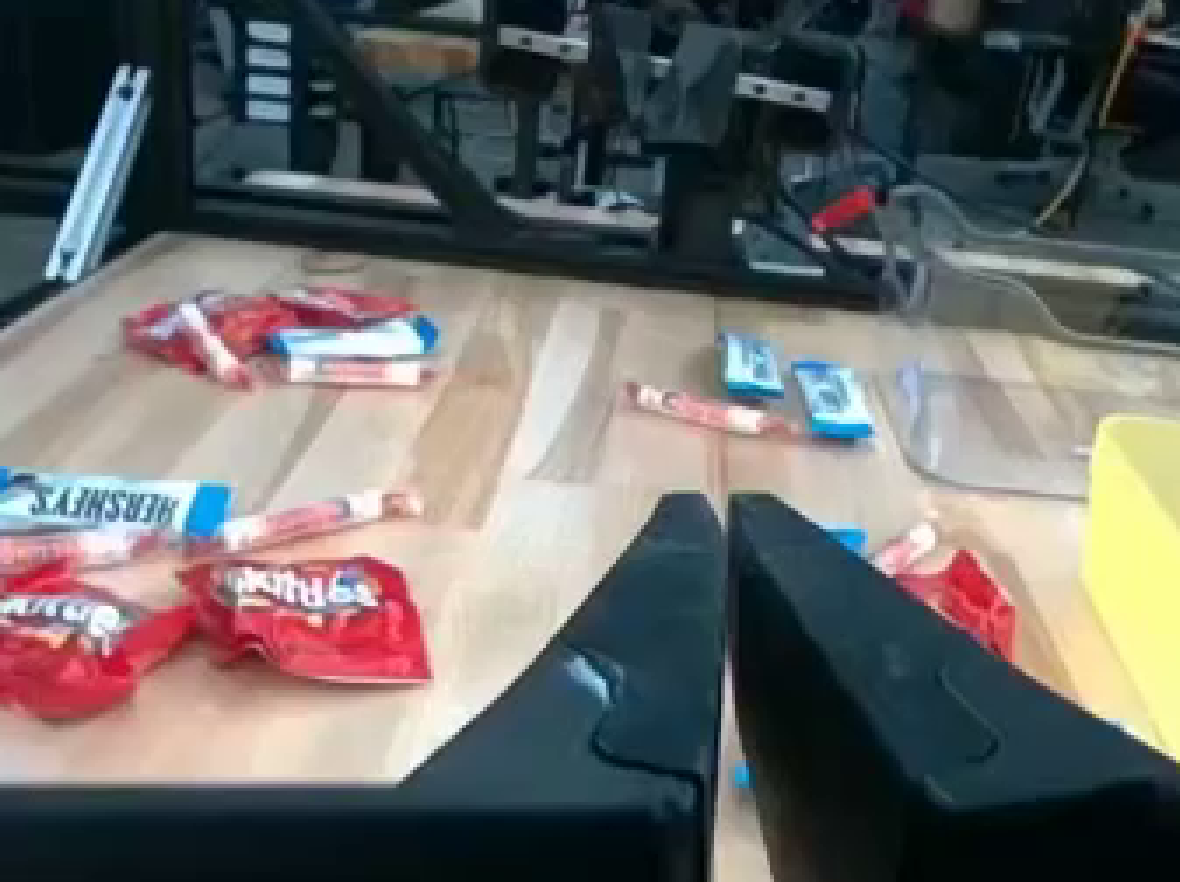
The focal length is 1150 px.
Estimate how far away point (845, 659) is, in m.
0.07
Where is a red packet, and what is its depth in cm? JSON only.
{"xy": [320, 614], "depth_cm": 37.3}
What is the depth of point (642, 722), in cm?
6.4
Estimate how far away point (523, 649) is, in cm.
38.6
